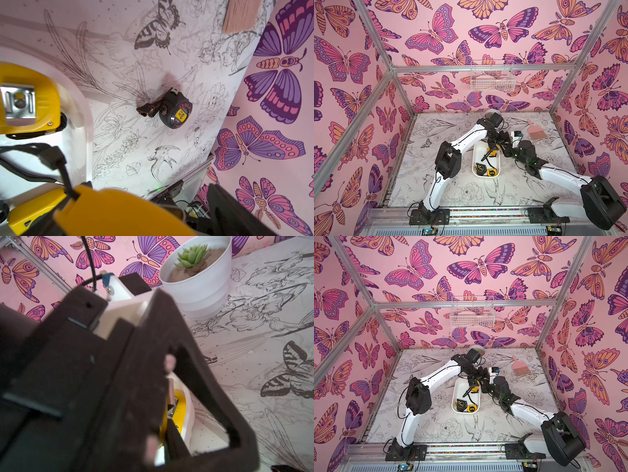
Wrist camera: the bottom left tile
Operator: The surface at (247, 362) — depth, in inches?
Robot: 8.9 inches
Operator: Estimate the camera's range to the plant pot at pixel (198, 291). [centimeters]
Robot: 23.1 centimeters
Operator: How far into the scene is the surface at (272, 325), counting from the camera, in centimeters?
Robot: 23.3 centimeters
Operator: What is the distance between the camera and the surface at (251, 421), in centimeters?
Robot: 18.9 centimeters
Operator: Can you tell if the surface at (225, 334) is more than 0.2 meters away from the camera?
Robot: Yes
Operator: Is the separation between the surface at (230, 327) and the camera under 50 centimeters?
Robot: Yes
